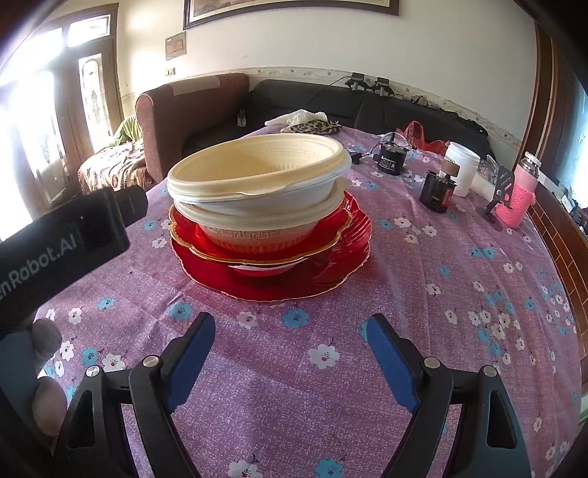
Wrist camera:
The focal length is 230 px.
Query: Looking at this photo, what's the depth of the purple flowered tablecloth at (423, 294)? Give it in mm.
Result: 215 millimeters
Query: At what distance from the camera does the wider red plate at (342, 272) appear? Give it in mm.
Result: 180 millimeters
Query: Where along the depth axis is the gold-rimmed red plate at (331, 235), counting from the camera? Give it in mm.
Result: 165 millimeters
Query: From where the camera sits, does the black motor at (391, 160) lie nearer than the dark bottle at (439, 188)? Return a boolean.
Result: false
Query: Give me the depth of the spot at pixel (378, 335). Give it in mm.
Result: 98 millimeters
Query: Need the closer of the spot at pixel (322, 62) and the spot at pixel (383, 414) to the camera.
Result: the spot at pixel (383, 414)
